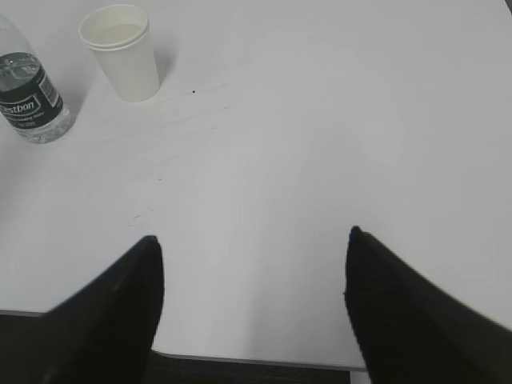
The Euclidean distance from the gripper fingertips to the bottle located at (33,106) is 36.0 cm.
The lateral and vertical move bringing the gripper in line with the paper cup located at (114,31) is 14.5 cm to the left and 4.0 cm up.
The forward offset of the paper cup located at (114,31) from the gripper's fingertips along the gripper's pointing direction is 36.3 cm.
